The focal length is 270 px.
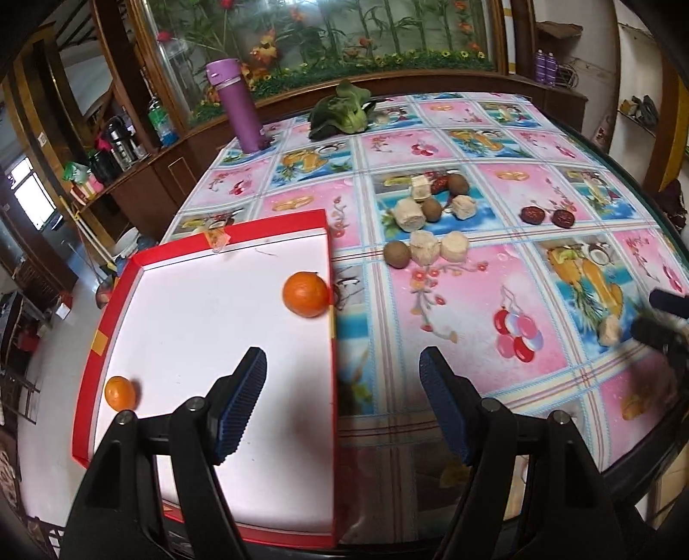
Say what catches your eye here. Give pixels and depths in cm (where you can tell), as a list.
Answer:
- red-rimmed white tray [112,310]
- purple flask [237,108]: 41.0 cm
- green leafy vegetable [345,113]: 39.1 cm

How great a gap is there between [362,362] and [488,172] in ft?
0.942

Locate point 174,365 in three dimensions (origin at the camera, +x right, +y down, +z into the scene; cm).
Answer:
(-14.5, 7.0, 18.9)

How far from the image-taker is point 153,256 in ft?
0.888

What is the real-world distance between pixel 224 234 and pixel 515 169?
0.376 meters

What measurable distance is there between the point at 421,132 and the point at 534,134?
0.242 metres

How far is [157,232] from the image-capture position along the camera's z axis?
1.386 meters

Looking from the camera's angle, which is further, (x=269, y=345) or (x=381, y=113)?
(x=381, y=113)

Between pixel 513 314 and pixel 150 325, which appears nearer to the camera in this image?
pixel 513 314

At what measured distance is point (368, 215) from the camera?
0.894 feet

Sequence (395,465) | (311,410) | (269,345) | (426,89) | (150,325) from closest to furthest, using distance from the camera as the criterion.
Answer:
(395,465) → (311,410) → (269,345) → (150,325) → (426,89)

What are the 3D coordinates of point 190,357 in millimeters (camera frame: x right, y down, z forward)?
(-128, 62, 193)

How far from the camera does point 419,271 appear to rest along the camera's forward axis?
0.214 meters

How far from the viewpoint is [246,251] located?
0.267 m

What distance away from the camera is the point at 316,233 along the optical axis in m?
0.261

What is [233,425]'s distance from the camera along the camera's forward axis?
73mm

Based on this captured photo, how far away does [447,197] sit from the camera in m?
0.267

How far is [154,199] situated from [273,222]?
4.781 feet
